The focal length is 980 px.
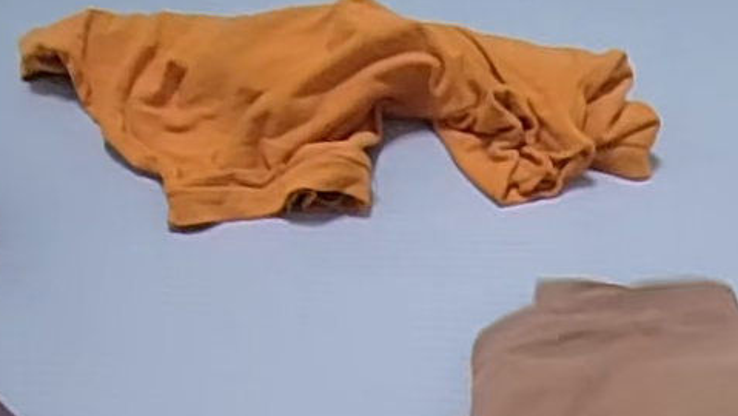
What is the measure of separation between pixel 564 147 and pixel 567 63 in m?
0.057

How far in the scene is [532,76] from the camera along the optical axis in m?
0.610

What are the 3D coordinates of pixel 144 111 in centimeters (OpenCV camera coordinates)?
(-14.9, -6.4, 65.4)

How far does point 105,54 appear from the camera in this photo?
0.684m

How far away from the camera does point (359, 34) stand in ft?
1.991

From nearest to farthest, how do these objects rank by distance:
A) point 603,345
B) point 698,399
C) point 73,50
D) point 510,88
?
point 698,399 < point 603,345 < point 510,88 < point 73,50

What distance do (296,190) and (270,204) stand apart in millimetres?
24

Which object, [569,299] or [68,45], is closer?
[569,299]

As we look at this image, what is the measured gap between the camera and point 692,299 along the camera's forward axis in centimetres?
47.8

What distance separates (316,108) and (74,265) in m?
0.172

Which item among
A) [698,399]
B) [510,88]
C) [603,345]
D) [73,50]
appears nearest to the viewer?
[698,399]

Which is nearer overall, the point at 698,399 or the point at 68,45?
the point at 698,399

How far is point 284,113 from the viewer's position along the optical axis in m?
0.604

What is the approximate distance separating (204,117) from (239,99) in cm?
2.9

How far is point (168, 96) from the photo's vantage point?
66.0 centimetres

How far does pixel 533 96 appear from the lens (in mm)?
600

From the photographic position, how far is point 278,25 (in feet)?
2.148

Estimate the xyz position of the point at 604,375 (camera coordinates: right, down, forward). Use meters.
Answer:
(0.106, 0.075, 0.437)

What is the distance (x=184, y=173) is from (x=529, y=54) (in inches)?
9.00

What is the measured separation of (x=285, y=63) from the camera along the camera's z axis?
2.027 feet

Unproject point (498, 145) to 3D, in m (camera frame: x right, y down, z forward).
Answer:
(0.080, -0.038, 0.601)

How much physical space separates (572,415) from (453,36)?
0.941 feet

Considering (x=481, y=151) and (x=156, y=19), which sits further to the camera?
(x=156, y=19)
